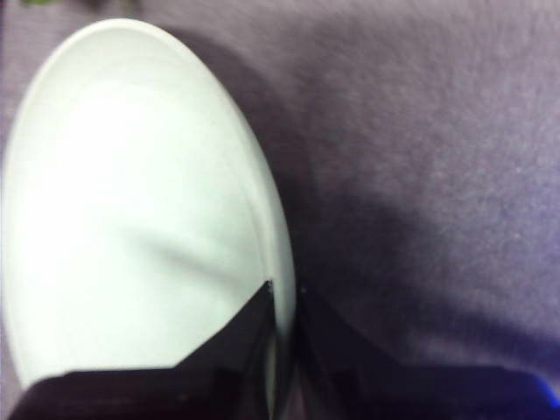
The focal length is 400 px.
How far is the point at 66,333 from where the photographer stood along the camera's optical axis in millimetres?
215

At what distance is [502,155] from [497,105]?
0.014m

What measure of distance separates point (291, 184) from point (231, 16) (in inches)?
2.84

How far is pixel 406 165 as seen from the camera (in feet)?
0.412

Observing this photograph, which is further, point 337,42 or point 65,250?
point 65,250

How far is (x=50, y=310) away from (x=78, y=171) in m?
0.082

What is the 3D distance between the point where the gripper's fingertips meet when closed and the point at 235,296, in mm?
30

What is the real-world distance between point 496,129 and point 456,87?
0.017 m

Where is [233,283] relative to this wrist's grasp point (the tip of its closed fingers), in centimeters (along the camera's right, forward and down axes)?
(-2.1, 2.2, 0.2)

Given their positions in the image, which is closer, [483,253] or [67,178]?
[483,253]

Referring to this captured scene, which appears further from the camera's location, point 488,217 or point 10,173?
point 10,173

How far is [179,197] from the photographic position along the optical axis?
168 millimetres

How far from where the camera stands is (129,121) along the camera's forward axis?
0.595ft

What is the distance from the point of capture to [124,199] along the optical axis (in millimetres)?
187

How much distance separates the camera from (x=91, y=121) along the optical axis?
0.196 meters

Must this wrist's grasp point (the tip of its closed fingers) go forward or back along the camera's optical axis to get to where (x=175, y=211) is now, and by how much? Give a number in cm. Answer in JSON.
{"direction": "forward", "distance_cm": 3.7}

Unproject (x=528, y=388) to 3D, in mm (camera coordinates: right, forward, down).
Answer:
(33, 54, 24)

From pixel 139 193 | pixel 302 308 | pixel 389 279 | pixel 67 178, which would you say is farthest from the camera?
pixel 67 178

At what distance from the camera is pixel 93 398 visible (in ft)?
0.173

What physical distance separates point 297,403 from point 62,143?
17.5cm

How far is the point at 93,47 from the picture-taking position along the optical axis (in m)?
0.183

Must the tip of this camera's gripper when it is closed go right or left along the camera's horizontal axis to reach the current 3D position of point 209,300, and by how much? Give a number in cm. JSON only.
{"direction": "left", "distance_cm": 3.2}

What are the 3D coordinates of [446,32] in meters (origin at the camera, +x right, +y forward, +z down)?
(0.047, 0.118, -0.053)

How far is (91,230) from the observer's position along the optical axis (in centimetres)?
20.3

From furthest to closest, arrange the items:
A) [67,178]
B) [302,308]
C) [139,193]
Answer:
[67,178] → [139,193] → [302,308]

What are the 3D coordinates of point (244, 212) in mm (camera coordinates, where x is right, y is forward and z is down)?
(-16, 150, 1)

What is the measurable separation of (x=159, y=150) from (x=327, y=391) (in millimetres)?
132
